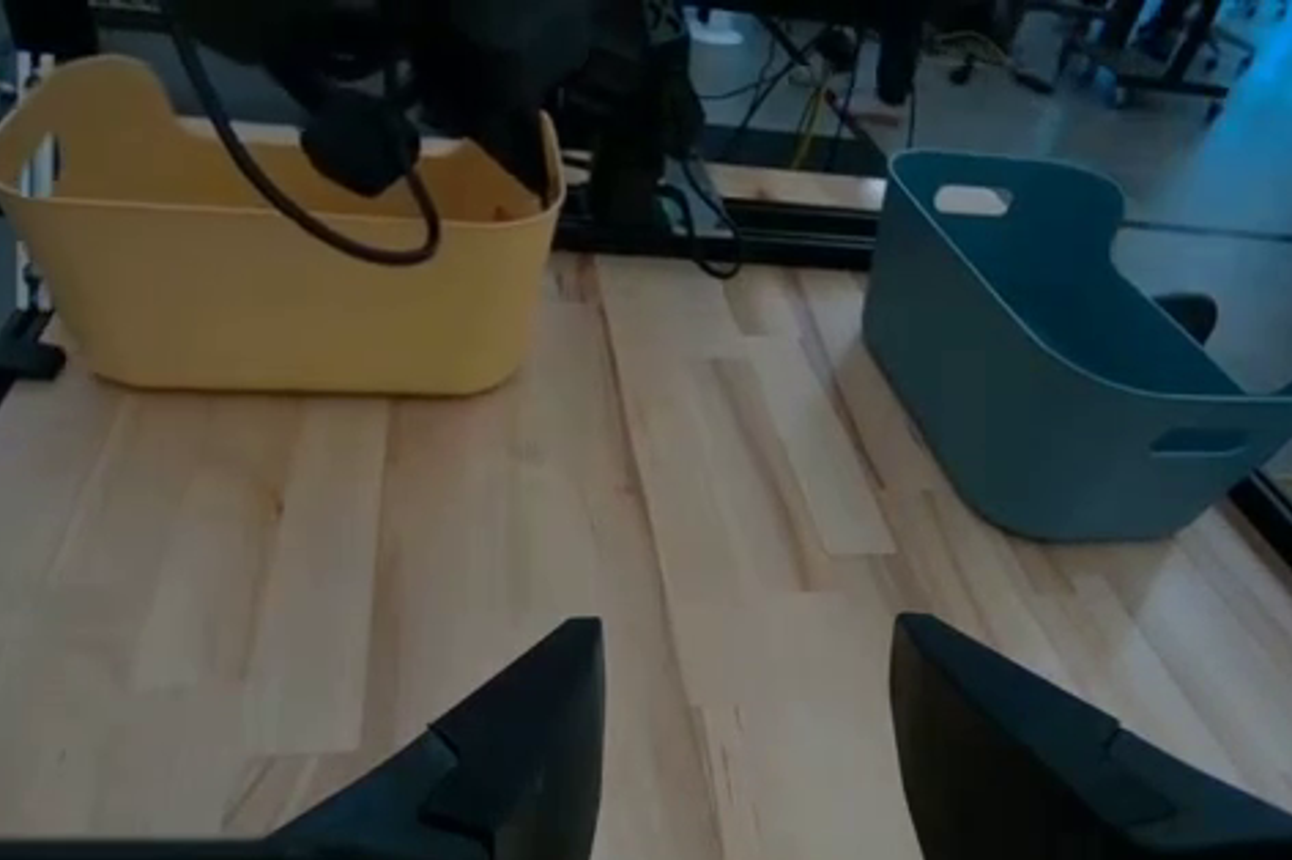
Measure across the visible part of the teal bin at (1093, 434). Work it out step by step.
Real size ≈ 25.6 cm
Edges: (882, 217), (1226, 493)
Size in pixels = √((1226 − 882)² + (493 − 217)²) = 441 px
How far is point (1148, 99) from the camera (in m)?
4.342
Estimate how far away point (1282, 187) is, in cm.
370.6
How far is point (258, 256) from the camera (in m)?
0.426
